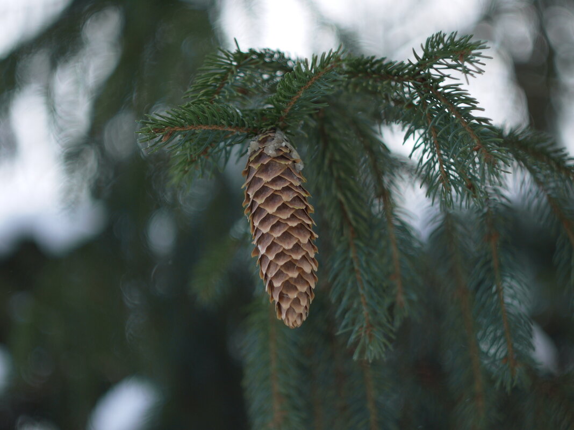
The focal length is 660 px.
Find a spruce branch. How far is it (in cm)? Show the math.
Location: (349, 245)
Edges: (325, 116), (370, 358)
Size in pixels = √((370 - 325)² + (358 - 116)²) = 246 px
Actual size ≈ 16.6 cm
Distance from the camera = focal length · actual size / size in pixels = 660 · 16.6 / 246 = 44.5 cm
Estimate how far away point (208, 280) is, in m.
0.56
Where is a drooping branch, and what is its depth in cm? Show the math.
Location: (500, 289)
Edges: (488, 207), (514, 376)
Size in pixels = √((514 - 488)² + (376 - 207)²) = 171 px
Actual size ≈ 11.9 cm
Distance from the camera = focal length · actual size / size in pixels = 660 · 11.9 / 171 = 45.9 cm
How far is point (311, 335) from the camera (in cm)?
54.4
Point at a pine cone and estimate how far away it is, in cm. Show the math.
Location: (280, 226)
Edges: (267, 133), (294, 327)
Size in pixels = √((294 - 267)² + (327 - 133)²) = 196 px
Actual size ≈ 11.2 cm
Distance from the camera = focal length · actual size / size in pixels = 660 · 11.2 / 196 = 37.7 cm
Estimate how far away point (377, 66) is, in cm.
40.4
